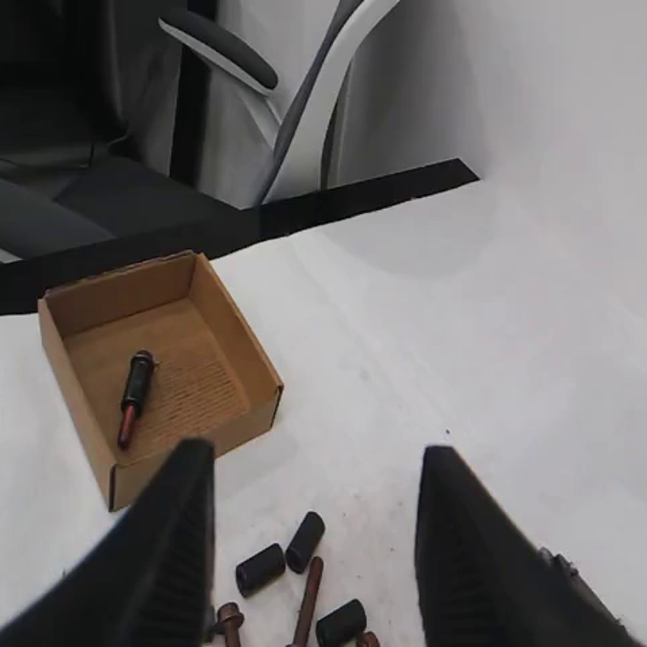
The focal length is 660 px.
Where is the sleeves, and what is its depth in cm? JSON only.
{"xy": [260, 570], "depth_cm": 37.8}
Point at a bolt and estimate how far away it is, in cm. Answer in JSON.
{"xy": [309, 604], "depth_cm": 37.1}
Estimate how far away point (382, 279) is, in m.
0.630
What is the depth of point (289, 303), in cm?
57.6
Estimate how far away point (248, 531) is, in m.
0.407
